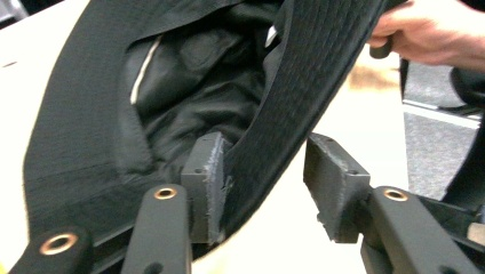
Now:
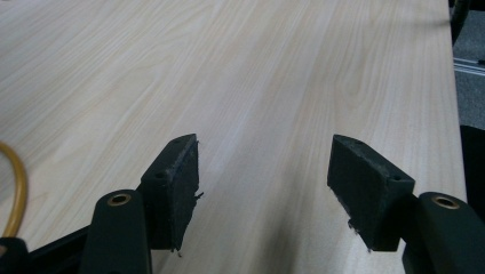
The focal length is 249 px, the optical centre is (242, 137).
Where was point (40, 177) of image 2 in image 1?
out of view
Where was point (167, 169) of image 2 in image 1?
on the gripper
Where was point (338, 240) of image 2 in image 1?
out of view
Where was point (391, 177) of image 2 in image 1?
on the gripper
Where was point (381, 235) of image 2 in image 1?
on the gripper
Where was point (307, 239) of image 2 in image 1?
out of view
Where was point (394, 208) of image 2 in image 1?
on the gripper
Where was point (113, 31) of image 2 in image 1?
hidden
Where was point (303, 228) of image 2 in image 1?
out of view
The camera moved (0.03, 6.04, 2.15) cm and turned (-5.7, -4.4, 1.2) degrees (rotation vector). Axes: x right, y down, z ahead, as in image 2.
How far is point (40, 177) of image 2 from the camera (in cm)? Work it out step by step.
Match in image 1: out of view, so can't triangulate
Estimated depth ≈ 16.6 cm
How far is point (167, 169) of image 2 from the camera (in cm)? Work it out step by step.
Match in image 1: it moves with the camera, so can't triangulate
Estimated depth ≈ 7.3 cm
